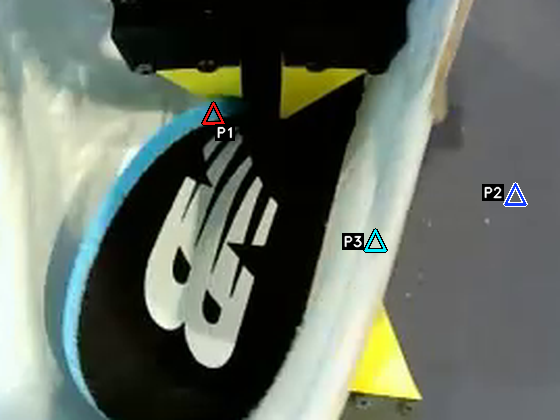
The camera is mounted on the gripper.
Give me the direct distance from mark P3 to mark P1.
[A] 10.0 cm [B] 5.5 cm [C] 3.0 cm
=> [B]
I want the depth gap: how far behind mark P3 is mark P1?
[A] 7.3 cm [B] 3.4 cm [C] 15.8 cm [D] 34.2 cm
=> [B]
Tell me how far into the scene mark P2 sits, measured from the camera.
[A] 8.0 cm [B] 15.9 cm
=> [B]
